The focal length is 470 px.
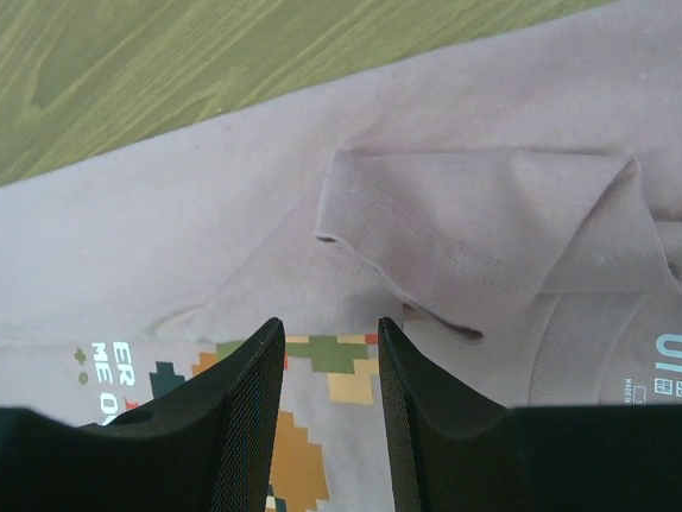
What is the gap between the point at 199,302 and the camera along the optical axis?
23.5cm

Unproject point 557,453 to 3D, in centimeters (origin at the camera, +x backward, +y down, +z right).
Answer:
(-3.2, 1.4, 1.5)

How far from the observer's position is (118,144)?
255 mm

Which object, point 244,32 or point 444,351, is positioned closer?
point 444,351

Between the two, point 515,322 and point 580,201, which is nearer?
point 580,201

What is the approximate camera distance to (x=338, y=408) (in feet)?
0.682

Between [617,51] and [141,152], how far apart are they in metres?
0.213

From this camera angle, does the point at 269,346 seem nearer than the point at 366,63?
Yes

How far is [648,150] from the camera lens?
14.4 centimetres

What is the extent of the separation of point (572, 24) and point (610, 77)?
21 millimetres

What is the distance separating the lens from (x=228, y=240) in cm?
22.4

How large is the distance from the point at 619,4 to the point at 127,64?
0.222 m

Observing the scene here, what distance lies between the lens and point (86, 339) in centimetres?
28.3

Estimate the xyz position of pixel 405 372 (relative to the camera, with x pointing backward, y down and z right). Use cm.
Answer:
(-9.9, 2.5, 1.4)

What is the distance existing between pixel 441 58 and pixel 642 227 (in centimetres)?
8.7

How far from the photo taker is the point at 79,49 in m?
0.260

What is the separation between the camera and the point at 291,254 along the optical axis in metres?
0.195

